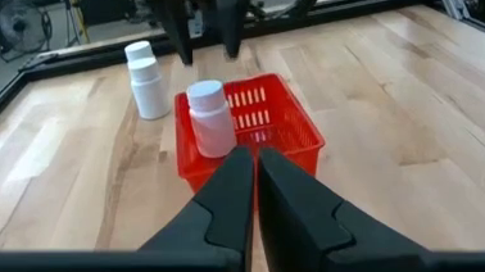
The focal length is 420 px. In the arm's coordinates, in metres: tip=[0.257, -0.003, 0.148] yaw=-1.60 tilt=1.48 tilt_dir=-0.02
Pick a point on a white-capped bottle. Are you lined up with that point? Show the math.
White-capped bottle: pixel (211, 118)
Spot straight below the gripper: below the picture
Offset right in the picture: about -0.039 m
Offset up in the picture: about 0.260 m
Picture right, in the arm's axes = (cos(yaw), sin(yaw)) = (cos(-1.60), sin(-1.60)) = (-0.029, -1.000)
Picture up, in the arm's axes = (-sin(yaw), cos(yaw)) = (1.000, -0.029)
Move = offset right * picture right + offset up * picture up = -0.039 * (-0.029, -1.000) + 0.260 * (1.000, -0.029) = (0.261, 0.031) m
New position = tip + move = (0.257, -0.003) + (0.261, 0.031) = (0.518, 0.028) m
Length of the move = sqrt(0.261^2 + 0.031^2) = 0.263 m
Lined up (within 0.02 m)? 0.263 >= 0.02, so no
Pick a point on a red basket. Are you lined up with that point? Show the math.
Red basket: pixel (271, 121)
Spot straight below the gripper: below the picture
Offset right in the picture: about 0.020 m
Offset up in the picture: about 0.285 m
Picture right, in the arm's axes = (cos(yaw), sin(yaw)) = (cos(-1.60), sin(-1.60)) = (-0.029, -1.000)
Picture up, in the arm's axes = (-sin(yaw), cos(yaw)) = (1.000, -0.029)
Move = offset right * picture right + offset up * picture up = 0.020 * (-0.029, -1.000) + 0.285 * (1.000, -0.029) = (0.284, -0.028) m
New position = tip + move = (0.257, -0.003) + (0.284, -0.028) = (0.541, -0.031) m
Length of the move = sqrt(0.284^2 + (-0.028)^2) = 0.285 m
Lined up (within 0.02 m)? 0.285 >= 0.02, so no
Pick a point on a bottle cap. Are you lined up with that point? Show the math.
Bottle cap: pixel (205, 93)
Spot straight below the gripper: below the picture
Offset right in the picture: about -0.039 m
Offset up in the picture: about 0.271 m
Picture right, in the arm's axes = (cos(yaw), sin(yaw)) = (cos(-1.60), sin(-1.60)) = (-0.029, -1.000)
Picture up, in the arm's axes = (-sin(yaw), cos(yaw)) = (1.000, -0.029)
Move = offset right * picture right + offset up * picture up = -0.039 * (-0.029, -1.000) + 0.271 * (1.000, -0.029) = (0.272, 0.031) m
New position = tip + move = (0.257, -0.003) + (0.272, 0.031) = (0.529, 0.028) m
Length of the move = sqrt(0.272^2 + 0.031^2) = 0.274 m
Lined up (within 0.02 m)? 0.274 >= 0.02, so no
